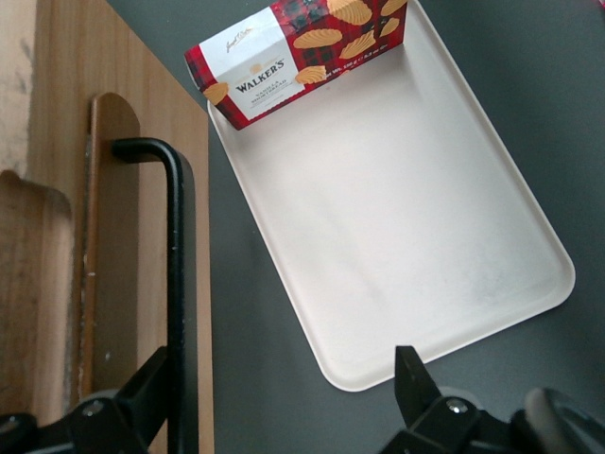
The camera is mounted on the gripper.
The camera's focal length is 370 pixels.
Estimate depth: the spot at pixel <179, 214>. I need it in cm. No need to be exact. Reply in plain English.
The camera is 14 centimeters from the spot at pixel <179, 214>.

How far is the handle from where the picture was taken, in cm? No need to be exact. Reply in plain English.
I'd estimate 14 centimeters.

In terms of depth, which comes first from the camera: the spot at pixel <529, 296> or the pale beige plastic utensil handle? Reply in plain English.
I don't see any pale beige plastic utensil handle in this image.

